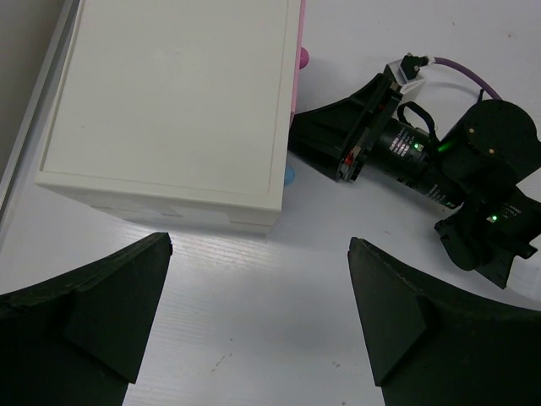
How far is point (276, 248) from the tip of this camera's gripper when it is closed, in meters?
0.24

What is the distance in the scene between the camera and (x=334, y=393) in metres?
0.36

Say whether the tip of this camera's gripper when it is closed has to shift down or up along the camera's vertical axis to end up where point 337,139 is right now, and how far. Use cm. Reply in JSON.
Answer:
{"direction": "up", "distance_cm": 8.6}

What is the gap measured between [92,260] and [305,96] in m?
0.32

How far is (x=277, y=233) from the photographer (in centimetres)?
38.7

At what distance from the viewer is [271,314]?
0.37 metres

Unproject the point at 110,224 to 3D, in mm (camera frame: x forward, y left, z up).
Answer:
(376, 182, -21)

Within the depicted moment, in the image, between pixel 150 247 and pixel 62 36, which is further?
pixel 62 36

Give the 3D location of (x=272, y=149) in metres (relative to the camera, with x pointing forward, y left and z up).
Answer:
(0.221, -0.001, 0.038)

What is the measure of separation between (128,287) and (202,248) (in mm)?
272

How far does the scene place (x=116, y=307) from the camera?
10.0 cm

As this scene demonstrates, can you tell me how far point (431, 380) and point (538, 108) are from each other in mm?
521

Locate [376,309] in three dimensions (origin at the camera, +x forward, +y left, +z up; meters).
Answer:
(0.109, -0.035, -0.034)

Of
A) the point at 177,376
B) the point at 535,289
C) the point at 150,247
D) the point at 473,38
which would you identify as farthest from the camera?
the point at 473,38

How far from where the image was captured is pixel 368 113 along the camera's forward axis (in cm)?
33.5

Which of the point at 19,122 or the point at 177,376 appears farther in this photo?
the point at 19,122

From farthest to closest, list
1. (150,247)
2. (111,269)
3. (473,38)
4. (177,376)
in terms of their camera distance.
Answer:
(473,38)
(177,376)
(150,247)
(111,269)

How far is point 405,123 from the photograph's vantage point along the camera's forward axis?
1.128 feet

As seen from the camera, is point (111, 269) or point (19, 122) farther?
point (19, 122)

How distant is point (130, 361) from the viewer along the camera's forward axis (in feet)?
0.36

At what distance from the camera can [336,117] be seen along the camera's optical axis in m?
0.35

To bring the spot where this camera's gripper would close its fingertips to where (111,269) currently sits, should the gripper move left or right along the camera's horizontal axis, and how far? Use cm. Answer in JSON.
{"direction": "left", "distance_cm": 4.2}

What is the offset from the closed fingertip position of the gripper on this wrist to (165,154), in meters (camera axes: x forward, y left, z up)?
(0.066, 0.062, 0.050)

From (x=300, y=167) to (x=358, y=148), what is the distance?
9.2cm

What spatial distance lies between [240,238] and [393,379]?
0.30 metres

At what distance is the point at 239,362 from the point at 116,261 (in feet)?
0.96

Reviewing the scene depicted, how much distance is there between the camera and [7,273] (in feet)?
1.18
